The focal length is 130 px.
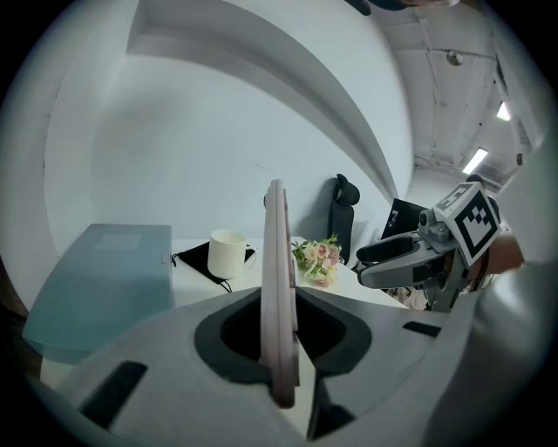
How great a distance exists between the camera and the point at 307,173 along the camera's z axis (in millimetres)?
646

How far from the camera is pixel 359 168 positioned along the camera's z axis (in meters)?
0.959

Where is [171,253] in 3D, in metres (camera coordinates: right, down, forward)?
(-0.271, 0.079, 0.269)

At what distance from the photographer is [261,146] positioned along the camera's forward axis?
0.463m

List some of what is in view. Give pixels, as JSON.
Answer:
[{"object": "calculator", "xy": [277, 287]}]

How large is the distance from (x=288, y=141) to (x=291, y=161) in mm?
90

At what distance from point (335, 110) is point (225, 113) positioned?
1.926ft

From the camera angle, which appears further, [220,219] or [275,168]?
[275,168]

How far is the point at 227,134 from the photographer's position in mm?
379

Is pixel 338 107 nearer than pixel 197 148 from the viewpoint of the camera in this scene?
No

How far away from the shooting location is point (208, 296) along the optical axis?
0.729ft

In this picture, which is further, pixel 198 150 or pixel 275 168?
pixel 275 168

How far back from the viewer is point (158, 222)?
339 mm

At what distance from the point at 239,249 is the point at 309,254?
191 mm

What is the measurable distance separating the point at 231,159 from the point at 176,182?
7.80 inches

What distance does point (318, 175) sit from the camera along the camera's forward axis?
70.1 centimetres

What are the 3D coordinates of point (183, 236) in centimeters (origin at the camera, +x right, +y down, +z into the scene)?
(-34.1, 5.1, 40.3)

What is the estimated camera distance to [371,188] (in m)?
1.269
